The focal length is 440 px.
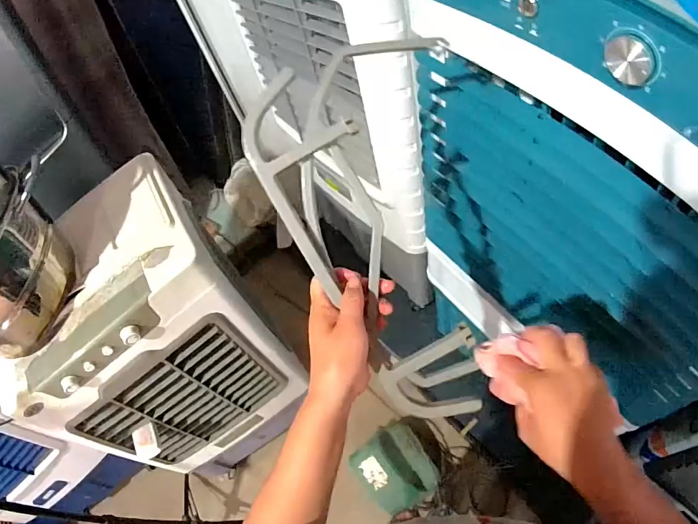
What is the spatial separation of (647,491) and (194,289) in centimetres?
65.9

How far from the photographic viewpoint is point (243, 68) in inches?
43.16

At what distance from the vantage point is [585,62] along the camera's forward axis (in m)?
0.324

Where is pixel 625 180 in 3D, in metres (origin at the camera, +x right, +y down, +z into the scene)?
(0.291, -0.094, 0.399)

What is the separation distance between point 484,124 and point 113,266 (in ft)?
1.965

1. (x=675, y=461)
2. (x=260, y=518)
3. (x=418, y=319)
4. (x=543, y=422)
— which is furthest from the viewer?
(x=418, y=319)

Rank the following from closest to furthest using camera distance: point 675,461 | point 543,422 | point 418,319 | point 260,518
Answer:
point 543,422 → point 260,518 → point 675,461 → point 418,319

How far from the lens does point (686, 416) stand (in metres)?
0.513

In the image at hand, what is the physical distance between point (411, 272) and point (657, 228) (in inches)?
36.85

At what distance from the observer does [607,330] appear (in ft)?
1.890

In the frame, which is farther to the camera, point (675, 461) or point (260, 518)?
point (675, 461)

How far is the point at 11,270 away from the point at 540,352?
0.770 metres

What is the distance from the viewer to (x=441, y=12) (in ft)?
1.430

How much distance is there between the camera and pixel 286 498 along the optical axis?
35.1 centimetres

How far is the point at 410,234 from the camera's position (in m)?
1.034

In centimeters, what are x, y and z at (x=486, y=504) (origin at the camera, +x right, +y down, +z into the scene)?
(43.1, 76.6, 120.3)

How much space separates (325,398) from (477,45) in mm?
397

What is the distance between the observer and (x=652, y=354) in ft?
1.653

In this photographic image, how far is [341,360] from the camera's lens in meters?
0.361

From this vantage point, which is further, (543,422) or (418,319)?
(418,319)

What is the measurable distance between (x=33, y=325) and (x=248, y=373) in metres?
0.494

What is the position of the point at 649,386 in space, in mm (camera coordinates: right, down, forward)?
(466, 184, 552)
